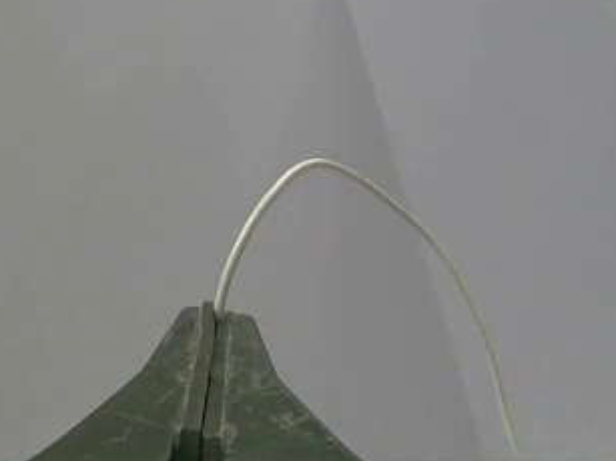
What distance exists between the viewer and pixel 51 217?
2.157ft

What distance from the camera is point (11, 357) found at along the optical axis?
629mm

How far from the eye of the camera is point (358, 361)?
0.937 metres

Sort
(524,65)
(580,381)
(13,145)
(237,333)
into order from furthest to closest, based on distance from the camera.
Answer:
(580,381)
(524,65)
(13,145)
(237,333)

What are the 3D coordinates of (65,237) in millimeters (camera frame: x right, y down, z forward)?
(-210, 6, 665)

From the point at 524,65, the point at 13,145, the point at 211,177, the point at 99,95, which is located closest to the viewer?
the point at 13,145

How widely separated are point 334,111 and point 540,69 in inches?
8.98

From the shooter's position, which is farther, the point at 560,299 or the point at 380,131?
the point at 380,131

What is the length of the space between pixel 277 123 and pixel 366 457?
412 millimetres

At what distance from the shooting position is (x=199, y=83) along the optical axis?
2.556 ft

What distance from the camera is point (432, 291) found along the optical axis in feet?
3.357

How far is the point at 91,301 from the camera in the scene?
0.677m

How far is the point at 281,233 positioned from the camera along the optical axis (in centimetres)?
87.1

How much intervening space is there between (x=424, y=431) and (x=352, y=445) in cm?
12.4

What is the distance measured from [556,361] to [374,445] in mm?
236

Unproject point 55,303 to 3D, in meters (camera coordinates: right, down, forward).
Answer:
(-0.216, 0.062, 0.654)

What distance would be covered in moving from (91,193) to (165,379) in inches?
23.94

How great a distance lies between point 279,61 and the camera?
0.861 meters

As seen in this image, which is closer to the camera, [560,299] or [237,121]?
[237,121]

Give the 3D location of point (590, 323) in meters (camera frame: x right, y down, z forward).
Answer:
(0.309, 0.103, 0.883)

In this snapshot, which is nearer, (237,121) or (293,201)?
(237,121)

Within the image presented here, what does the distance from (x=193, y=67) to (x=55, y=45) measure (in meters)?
0.148

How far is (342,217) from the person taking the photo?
92.7cm
